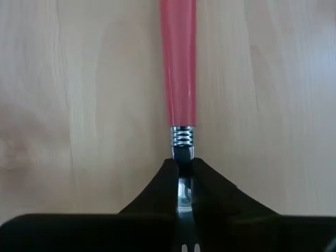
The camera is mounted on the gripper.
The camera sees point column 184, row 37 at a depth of 107 millimetres.
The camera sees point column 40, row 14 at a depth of 110 millimetres.
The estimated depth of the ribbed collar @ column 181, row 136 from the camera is 104 millimetres.
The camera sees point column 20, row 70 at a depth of 108 millimetres.
